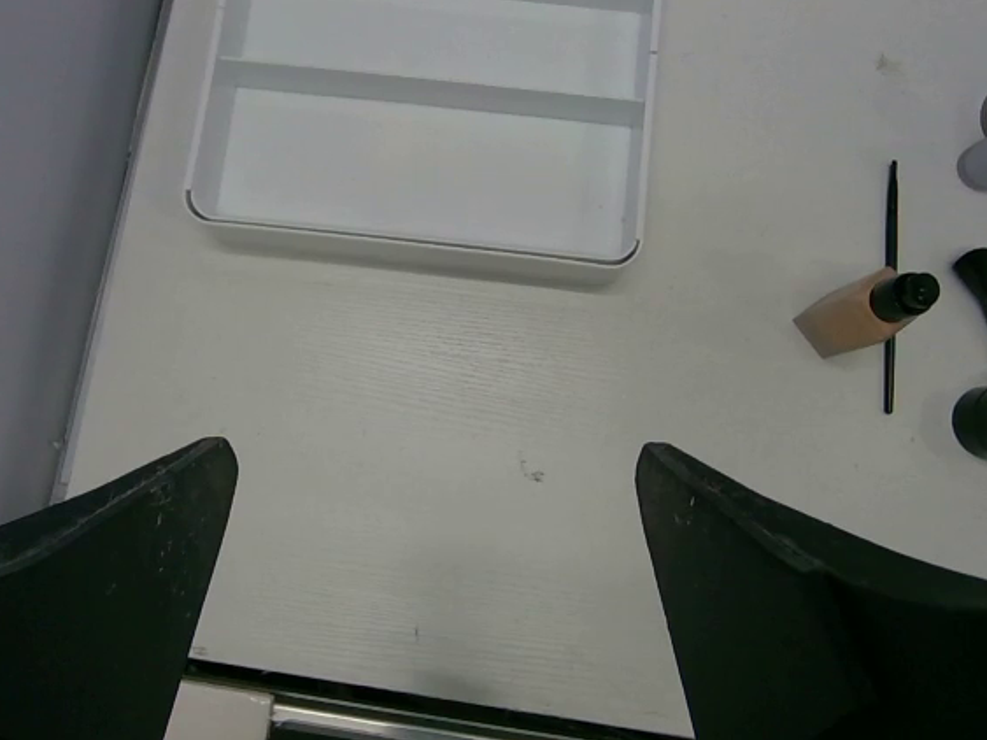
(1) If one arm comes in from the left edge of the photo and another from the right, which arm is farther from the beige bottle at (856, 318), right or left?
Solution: left
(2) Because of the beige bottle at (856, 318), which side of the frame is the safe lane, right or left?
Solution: left
